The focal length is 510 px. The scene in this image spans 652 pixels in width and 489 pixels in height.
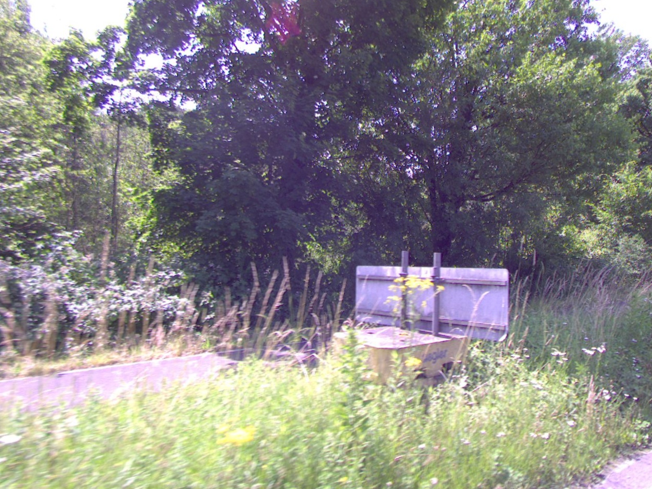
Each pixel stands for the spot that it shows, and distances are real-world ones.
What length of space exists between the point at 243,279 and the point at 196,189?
2.87 m

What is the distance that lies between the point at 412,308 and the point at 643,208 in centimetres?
2183

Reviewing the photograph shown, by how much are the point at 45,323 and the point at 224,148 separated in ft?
16.7

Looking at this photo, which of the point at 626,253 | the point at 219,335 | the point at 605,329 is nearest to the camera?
the point at 605,329

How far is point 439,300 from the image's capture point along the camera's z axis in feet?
15.7

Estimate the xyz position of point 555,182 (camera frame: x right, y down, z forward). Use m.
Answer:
(6.79, -1.77, 14.80)

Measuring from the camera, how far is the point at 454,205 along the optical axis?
17820mm

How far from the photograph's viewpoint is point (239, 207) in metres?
11.9

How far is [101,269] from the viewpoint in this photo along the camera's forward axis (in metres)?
10.4

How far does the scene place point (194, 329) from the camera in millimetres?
9917

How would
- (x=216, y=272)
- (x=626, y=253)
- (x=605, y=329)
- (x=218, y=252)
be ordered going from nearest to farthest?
(x=605, y=329) < (x=216, y=272) < (x=218, y=252) < (x=626, y=253)

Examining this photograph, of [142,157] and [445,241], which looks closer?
[142,157]

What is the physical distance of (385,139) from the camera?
483 inches

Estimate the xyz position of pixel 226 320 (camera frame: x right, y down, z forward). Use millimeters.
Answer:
(-1923, 1420, 10227)

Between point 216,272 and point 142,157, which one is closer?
point 216,272

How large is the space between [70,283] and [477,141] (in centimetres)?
1029

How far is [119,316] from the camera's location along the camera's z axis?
8.69 meters

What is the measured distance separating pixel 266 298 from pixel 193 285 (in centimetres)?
145

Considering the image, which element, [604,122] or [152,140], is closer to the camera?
[152,140]

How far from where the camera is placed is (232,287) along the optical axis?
1045cm

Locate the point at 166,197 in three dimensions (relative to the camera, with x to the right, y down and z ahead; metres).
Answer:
(-3.39, -0.97, 11.30)

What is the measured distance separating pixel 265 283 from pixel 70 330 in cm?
365

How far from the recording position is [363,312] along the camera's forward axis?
5758 millimetres
